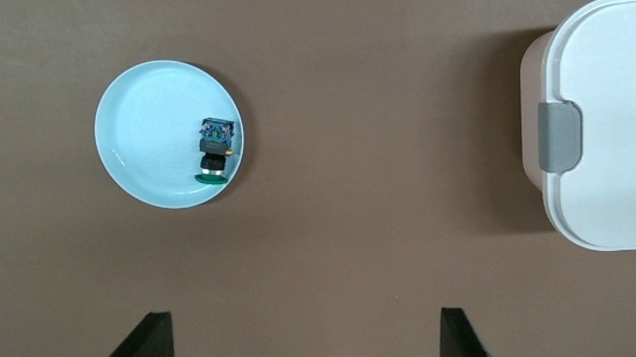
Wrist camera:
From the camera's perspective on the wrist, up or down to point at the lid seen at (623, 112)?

Go up to aim at the lid seen at (623, 112).

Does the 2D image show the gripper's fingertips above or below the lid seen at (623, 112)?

In the 2D image, the gripper's fingertips are below the lid seen at (623, 112).

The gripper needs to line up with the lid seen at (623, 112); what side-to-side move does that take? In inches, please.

Best guess: 10.4 inches to the right.

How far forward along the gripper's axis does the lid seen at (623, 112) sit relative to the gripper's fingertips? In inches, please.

Around 9.7 inches to go.

